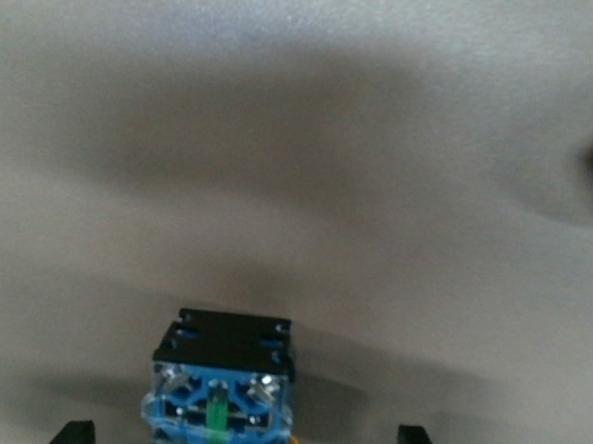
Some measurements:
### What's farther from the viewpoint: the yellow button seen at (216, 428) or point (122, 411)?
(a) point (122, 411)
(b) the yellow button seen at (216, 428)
a

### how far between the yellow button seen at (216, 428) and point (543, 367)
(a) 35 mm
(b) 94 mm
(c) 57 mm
b

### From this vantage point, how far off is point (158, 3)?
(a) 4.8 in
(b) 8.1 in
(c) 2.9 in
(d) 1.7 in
a

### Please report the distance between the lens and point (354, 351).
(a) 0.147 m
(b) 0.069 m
a

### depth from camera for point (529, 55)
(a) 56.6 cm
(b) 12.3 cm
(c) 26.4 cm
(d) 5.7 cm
b

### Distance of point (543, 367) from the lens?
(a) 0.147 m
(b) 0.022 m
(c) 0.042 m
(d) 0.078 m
a

